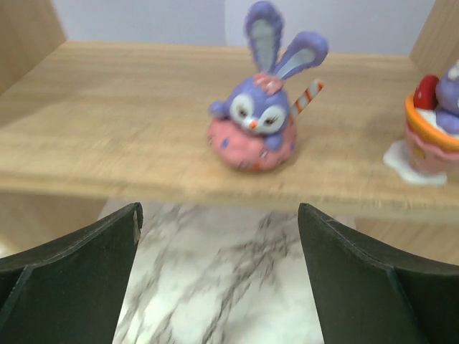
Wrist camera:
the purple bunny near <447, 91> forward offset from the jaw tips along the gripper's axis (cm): 3.4
